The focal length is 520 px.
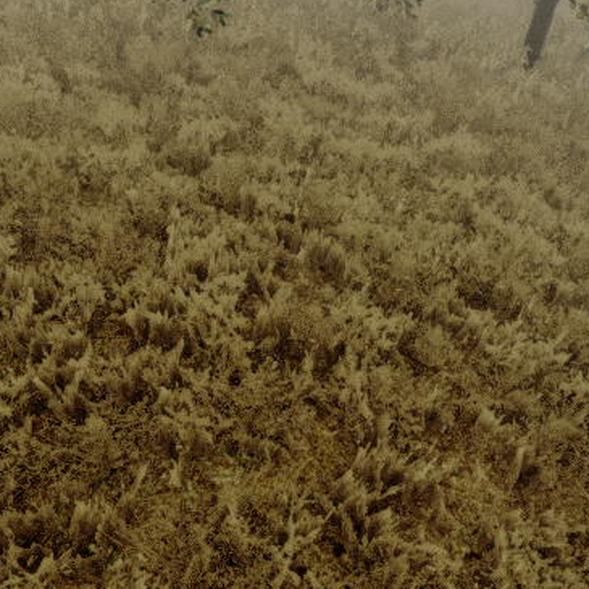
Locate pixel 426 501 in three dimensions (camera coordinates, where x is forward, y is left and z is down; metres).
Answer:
(3.61, -0.90, 1.39)

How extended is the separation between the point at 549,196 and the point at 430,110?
206cm

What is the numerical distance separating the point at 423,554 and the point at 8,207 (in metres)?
4.11

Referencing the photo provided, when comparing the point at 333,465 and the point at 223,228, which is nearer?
the point at 333,465

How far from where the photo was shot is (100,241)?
13.8 ft

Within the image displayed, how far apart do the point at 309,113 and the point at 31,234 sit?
4.20m

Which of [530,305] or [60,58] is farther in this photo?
[60,58]

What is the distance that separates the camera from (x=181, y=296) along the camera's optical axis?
12.8 ft

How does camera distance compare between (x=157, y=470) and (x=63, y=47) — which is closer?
(x=157, y=470)

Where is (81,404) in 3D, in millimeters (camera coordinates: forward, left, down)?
(3684, 1490, 754)

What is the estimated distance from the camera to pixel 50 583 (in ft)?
9.69

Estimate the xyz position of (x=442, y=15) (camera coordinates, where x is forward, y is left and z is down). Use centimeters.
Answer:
(1173, -350, -660)

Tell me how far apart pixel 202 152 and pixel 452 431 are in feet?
13.5

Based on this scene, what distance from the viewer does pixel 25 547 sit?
3057 mm

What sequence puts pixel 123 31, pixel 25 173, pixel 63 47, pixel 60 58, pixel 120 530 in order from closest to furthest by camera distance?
pixel 120 530 → pixel 25 173 → pixel 63 47 → pixel 60 58 → pixel 123 31

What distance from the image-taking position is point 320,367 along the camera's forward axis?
4.30 meters

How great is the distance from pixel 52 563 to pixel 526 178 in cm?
632

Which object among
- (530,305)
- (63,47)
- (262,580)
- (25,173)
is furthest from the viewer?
(63,47)

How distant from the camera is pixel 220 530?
3061 mm

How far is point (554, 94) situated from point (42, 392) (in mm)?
9013

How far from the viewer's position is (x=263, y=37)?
8541 mm

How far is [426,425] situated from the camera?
4.04 metres

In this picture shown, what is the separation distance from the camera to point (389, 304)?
4.77 metres
